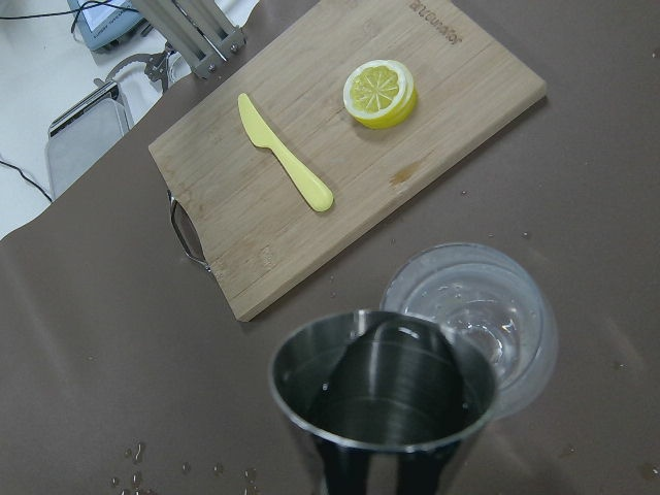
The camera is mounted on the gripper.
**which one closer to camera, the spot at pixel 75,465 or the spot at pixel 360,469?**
The spot at pixel 360,469.

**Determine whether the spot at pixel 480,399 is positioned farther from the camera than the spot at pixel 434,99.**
No.

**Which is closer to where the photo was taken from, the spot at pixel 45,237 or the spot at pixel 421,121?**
The spot at pixel 421,121.

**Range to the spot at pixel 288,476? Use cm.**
About 38.8 cm.

